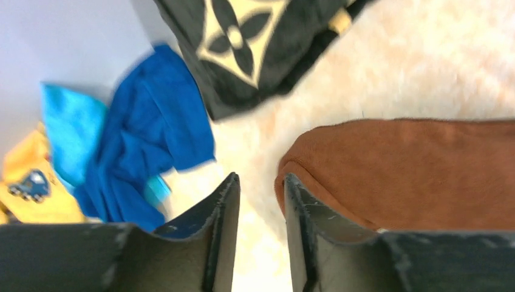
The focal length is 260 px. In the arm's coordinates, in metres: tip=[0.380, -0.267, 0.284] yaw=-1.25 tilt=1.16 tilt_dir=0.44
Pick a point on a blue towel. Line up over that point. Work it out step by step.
Blue towel: at (156, 139)
Where the gripper would land: (306, 204)
Gap right in the picture ~ -0.246 m
Gap up in the picture ~ 0.108 m
Picture right, in the arm's axes = (cos(yaw), sin(yaw)) = (cos(-1.25), sin(-1.25)) = (0.315, -0.949)
Picture up, in the arm's axes = (-sin(yaw), cos(yaw)) = (0.949, 0.315)
Move = gap right * picture right + gap up * picture up = -0.246 * (0.315, -0.949) + 0.108 * (0.949, 0.315) = (0.025, 0.267) m
Target = tip + move = (0.380, -0.267) + (0.025, 0.267) = (0.405, 0.000) m
Distance to move = sqrt(0.025**2 + 0.267**2) = 0.268 m
Lined up to begin with (within 0.02 m)? 0.268 >= 0.02, so no
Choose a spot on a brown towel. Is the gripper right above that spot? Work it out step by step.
Brown towel: at (406, 173)
Where the gripper would land: (306, 204)
Gap right in the picture ~ 0.128 m
Gap up in the picture ~ 0.033 m
Picture right, in the arm's axes = (cos(yaw), sin(yaw)) = (cos(-1.25), sin(-1.25)) = (0.315, -0.949)
Picture up, in the arm's axes = (-sin(yaw), cos(yaw)) = (0.949, 0.315)
Move = gap right * picture right + gap up * picture up = 0.128 * (0.315, -0.949) + 0.033 * (0.949, 0.315) = (0.072, -0.111) m
Target = tip + move = (0.380, -0.267) + (0.072, -0.111) = (0.452, -0.378) m
Distance to move = sqrt(0.072**2 + (-0.111)**2) = 0.132 m
Lined up (within 0.02 m)? 0.132 >= 0.02, so no
